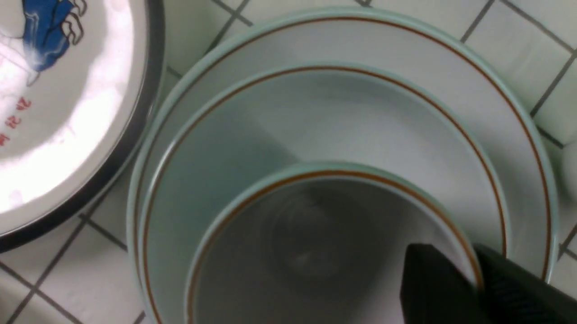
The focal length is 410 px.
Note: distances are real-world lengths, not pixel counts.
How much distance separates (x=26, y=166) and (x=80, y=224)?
0.121 ft

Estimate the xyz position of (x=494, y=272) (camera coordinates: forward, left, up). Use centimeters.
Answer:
(9.4, -4.5, -2.4)

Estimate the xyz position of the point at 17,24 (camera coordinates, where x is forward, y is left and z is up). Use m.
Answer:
(0.207, 0.141, 0.073)

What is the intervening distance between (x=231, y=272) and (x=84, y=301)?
0.267 ft

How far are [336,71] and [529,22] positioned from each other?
0.328 feet

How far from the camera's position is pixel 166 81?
0.204 m

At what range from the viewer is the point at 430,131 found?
0.200m

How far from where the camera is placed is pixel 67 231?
0.673 feet

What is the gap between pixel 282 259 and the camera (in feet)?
0.631

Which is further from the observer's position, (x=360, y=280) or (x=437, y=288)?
(x=360, y=280)

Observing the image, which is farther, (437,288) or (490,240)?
(490,240)

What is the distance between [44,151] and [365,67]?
15.7cm

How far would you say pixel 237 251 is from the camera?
0.179 m

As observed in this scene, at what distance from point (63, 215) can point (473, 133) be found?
0.196m

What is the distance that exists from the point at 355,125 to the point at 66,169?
137 millimetres

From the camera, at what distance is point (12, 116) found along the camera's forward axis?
202 millimetres

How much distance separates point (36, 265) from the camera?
0.670 feet

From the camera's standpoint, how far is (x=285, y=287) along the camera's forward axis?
190 mm

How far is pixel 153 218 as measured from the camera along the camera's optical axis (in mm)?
194

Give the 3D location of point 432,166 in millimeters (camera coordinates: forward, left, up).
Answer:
(201, -66, 1)
